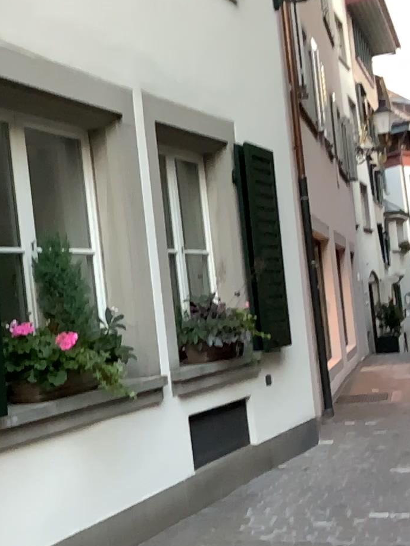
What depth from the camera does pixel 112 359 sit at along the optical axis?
15.9ft

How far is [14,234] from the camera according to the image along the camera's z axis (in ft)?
15.6

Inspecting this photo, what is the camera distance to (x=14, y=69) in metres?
4.49

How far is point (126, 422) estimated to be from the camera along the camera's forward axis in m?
4.92

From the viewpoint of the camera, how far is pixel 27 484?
419 centimetres
